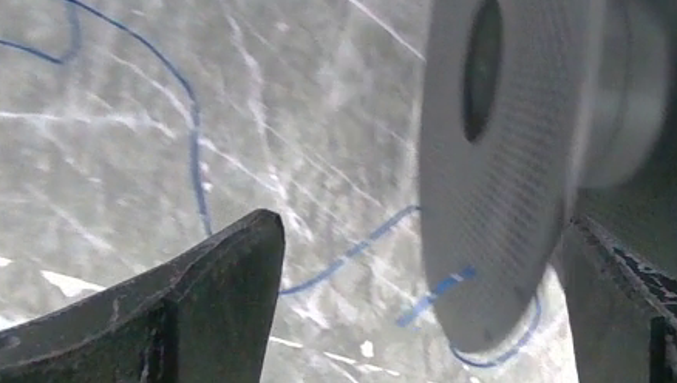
[INFO] est. distance point column 25, row 257 to point column 329, row 244 (m): 0.162
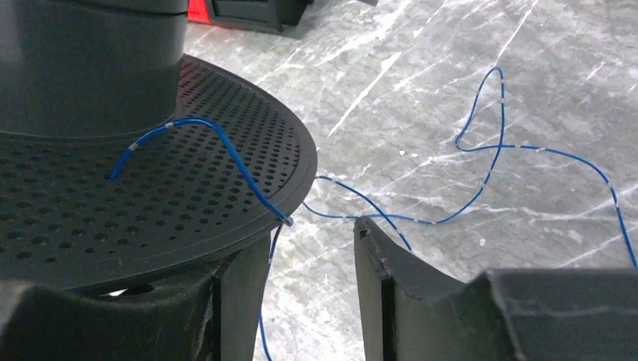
[INFO] est. distance point column 479, row 196 to point column 419, row 197 (m): 0.043
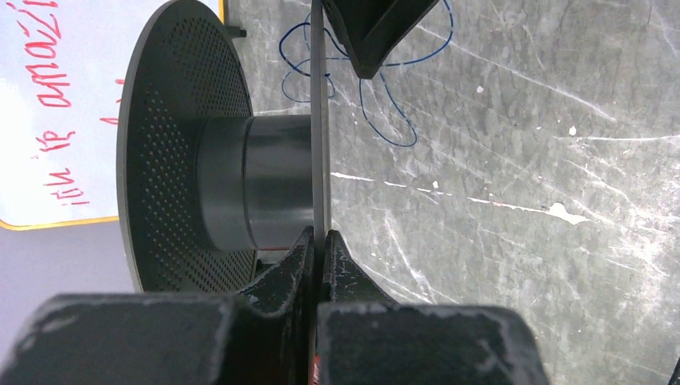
[INFO] est. distance point column 336, row 165 to point column 332, row 42 (m): 0.151
